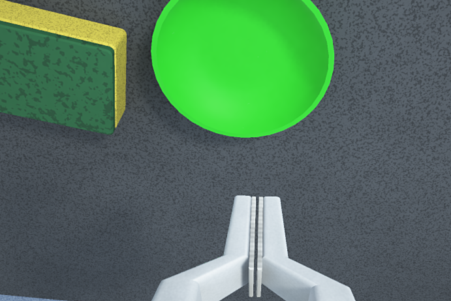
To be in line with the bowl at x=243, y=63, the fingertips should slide 0.5 inches left.
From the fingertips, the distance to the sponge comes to 6.6 inches.
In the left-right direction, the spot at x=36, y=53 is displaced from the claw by 5.1 inches left.
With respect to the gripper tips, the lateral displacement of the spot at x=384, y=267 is 5.4 inches right.
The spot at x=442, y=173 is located 9.1 inches from the end effector's fingertips.
